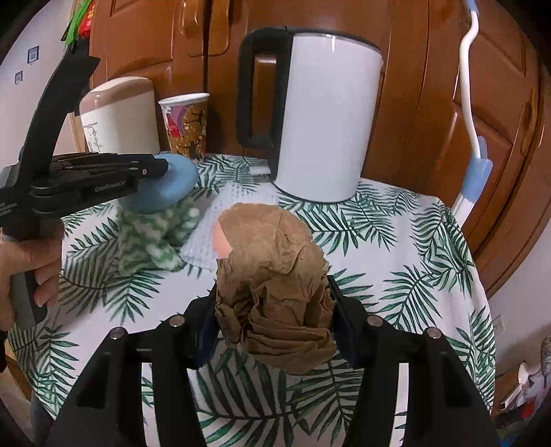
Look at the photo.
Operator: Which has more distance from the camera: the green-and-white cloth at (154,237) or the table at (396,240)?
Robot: The table
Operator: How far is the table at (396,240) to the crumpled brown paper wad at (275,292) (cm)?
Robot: 21.9 cm
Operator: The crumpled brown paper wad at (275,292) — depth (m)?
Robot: 0.081 m
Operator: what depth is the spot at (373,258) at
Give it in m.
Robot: 0.214 m
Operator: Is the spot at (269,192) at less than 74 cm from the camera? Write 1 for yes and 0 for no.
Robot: 1
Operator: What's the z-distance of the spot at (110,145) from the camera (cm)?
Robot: 27.0 cm
